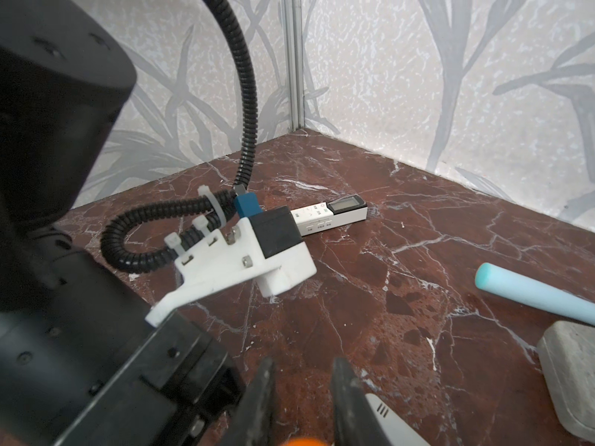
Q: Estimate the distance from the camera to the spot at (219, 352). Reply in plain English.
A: 0.100 m.
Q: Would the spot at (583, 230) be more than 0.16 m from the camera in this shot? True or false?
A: True.
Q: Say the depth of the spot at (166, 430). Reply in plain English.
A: The depth is 0.083 m.
